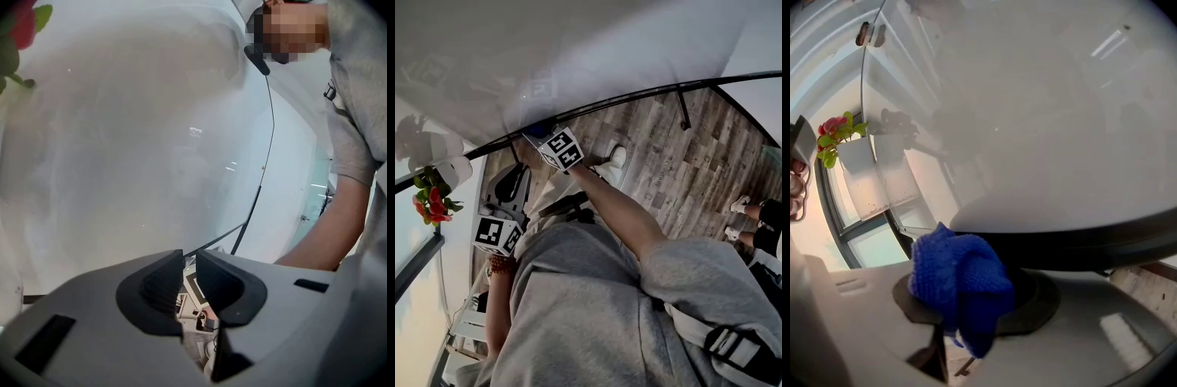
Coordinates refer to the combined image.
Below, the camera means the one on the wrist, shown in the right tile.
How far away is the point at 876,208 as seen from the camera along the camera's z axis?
158mm

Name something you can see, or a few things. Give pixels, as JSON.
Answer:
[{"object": "bunched knitted cloth", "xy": [960, 286]}]

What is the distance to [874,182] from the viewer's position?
167mm

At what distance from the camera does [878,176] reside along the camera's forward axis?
0.575ft

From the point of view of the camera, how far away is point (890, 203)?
184mm
